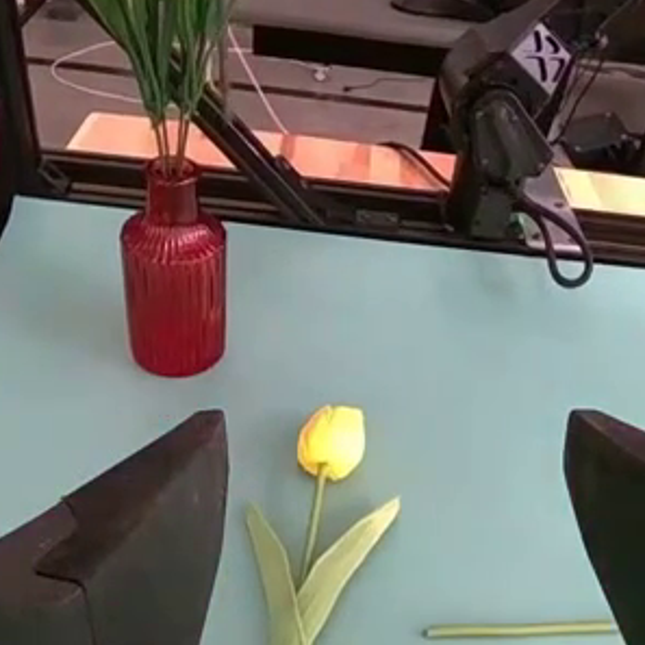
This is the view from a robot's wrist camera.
Looking at the red vase @ <170, 233>, how wide is it?
Options: 101 millimeters | 54 millimeters
54 millimeters
Estimate the real-world distance between the tulip leaf @ <335, 567> and the red vase @ <170, 233>.
Options: 88 millimeters | 190 millimeters | 410 millimeters
190 millimeters
Along the viewing direction, how far away is the tulip stem @ <315, 515>?
Options: 565 millimeters | 360 millimeters
360 millimeters
the yellow tulip @ <335, 428> how wide
Options: 34 millimeters | 22 millimeters
34 millimeters
From this vantage point, how far off is the red vase @ <170, 233>?
Options: 200 millimeters | 707 millimeters | 376 millimeters
376 millimeters
At what distance from the camera does the yellow tulip @ <335, 428> appear?
Options: 531 millimeters | 758 millimeters | 372 millimeters
372 millimeters
